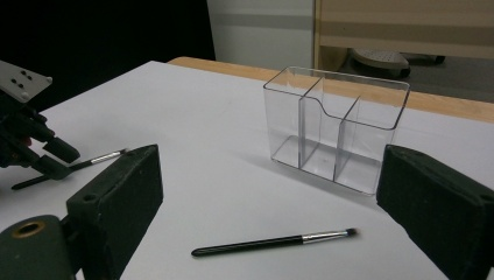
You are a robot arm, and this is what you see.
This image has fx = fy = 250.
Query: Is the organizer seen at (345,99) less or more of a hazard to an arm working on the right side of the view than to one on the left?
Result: more
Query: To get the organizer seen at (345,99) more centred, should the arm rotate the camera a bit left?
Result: no
